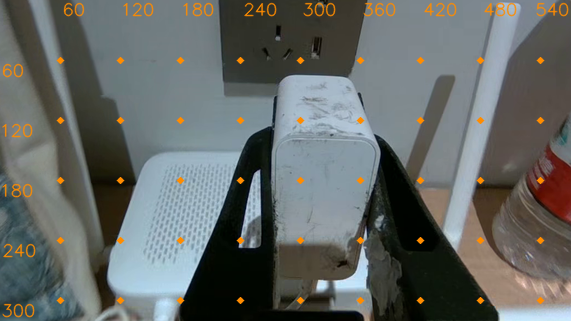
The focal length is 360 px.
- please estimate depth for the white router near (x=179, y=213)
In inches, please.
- Somewhere near 9.6 inches.
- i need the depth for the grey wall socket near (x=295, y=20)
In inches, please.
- Roughly 8.3 inches.
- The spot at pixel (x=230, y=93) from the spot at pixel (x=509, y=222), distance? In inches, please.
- They're about 8.5 inches apart.
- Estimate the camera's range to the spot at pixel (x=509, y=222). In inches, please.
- 9.9 inches.
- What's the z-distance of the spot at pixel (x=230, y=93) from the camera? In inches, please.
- 9.7 inches.
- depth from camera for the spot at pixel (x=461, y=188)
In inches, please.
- About 8.2 inches from the camera.
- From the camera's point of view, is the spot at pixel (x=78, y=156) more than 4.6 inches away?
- yep
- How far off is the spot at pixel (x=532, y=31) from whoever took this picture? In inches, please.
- Around 9.0 inches.
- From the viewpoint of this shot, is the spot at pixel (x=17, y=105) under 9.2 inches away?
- yep
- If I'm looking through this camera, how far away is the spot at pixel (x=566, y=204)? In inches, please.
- Roughly 8.0 inches from the viewpoint.
